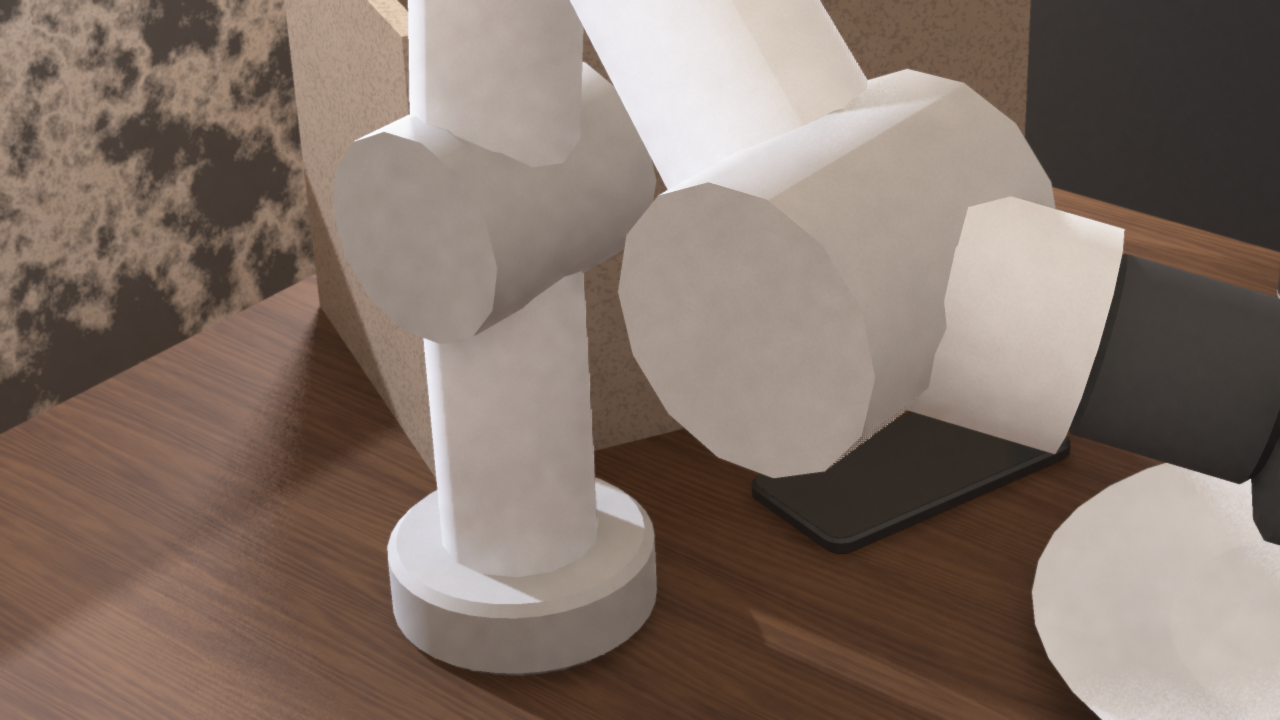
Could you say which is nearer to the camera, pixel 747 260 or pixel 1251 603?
pixel 747 260

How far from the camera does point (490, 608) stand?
965 millimetres

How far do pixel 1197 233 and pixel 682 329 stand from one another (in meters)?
0.712

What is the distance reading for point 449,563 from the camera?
991 millimetres

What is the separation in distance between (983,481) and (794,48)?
443 millimetres

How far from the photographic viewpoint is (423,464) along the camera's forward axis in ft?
3.697

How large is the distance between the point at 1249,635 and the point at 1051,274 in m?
0.392

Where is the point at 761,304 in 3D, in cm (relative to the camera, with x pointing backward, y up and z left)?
(-63.2, 1.4, -3.2)

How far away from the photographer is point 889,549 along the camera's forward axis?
1.051 meters

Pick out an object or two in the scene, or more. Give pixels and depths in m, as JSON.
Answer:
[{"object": "phone", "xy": [898, 481], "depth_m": 1.083}]

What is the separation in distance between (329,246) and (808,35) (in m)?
0.573

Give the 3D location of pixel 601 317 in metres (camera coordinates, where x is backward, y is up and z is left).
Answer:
(-1.100, 0.019, 0.017)

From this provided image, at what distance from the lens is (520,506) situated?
96.5cm

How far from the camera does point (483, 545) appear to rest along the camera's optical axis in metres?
0.977

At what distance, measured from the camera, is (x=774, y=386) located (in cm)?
64.1

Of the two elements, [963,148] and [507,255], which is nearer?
[963,148]

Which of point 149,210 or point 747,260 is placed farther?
point 149,210

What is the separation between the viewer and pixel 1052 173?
174.0 cm
